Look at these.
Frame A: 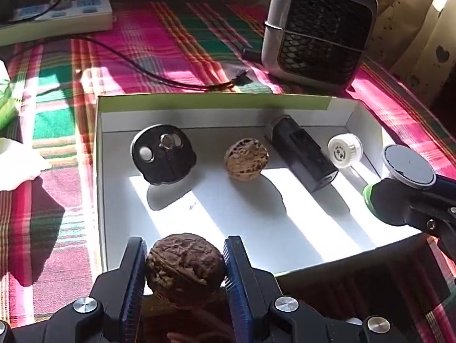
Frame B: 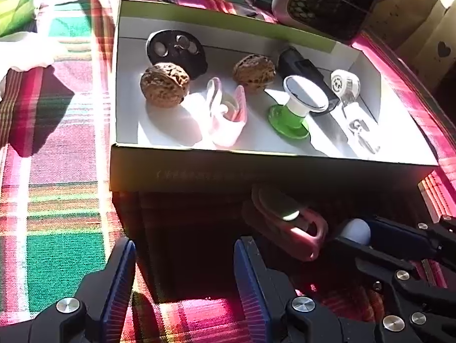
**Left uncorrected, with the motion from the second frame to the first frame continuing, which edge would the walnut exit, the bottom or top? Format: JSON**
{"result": "bottom"}

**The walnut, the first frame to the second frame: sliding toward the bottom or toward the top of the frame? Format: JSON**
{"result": "toward the top"}

